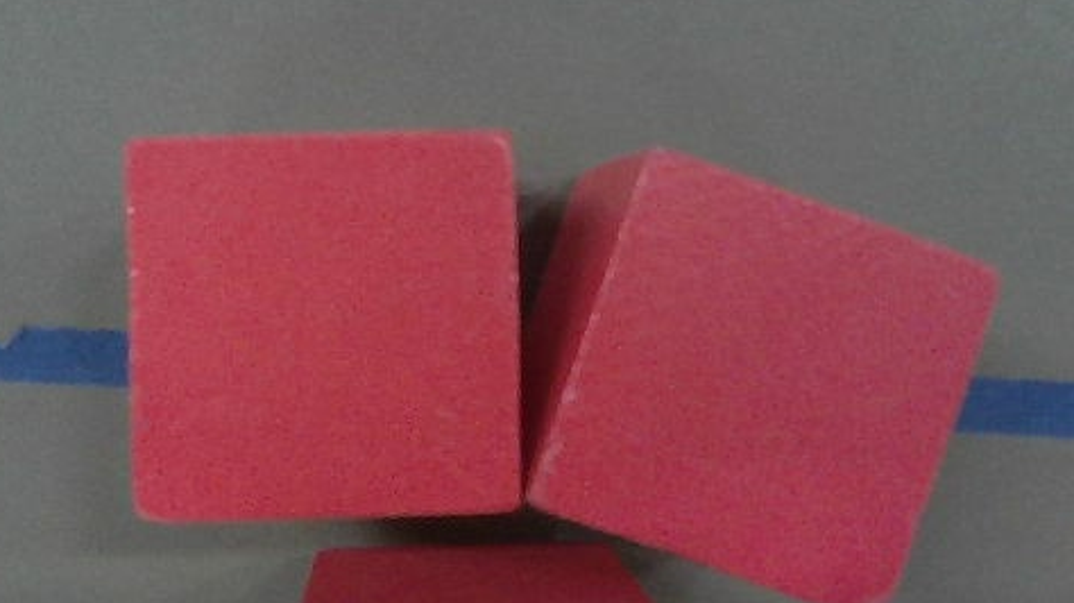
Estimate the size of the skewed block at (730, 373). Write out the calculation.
Actual span ≈ 6.1 cm
Edge pixels: (537, 307), (946, 448)
Apparent span = √((946 − 537)² + (448 − 307)²) = 433 px
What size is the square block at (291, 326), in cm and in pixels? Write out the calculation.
Actual span ≈ 5.0 cm
Edge pixels: (130, 330), (518, 321)
Apparent span = √((518 − 130)² + (330 − 321)²) = 388 px
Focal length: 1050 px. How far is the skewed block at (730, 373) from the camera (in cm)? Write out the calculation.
Distance = focal length × actual span ÷ apparent span = 1050 × 6.1 ÷ 433 = 14.8 cm
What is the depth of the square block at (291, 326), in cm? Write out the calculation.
Distance = focal length × actual span ÷ apparent span = 1050 × 5.0 ÷ 388 = 13.5 cm
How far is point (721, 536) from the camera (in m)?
0.141
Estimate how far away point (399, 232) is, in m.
0.137
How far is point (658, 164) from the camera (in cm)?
13.8
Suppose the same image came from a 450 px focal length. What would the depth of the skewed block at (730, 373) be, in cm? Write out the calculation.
Distance = focal length × actual span ÷ apparent span = 450 × 6.1 ÷ 433 = 6.3 cm
